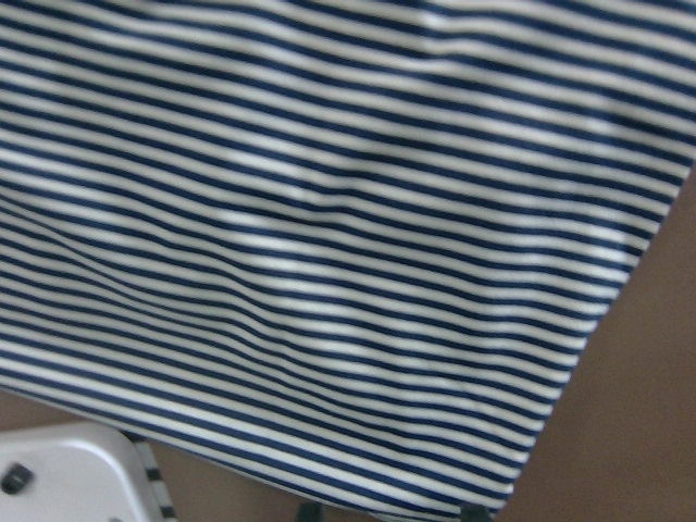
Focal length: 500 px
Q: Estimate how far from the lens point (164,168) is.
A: ~19.6 cm
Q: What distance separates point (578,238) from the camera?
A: ~19.4 cm
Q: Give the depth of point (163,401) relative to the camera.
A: ~21.9 cm
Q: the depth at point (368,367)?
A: ~21.1 cm
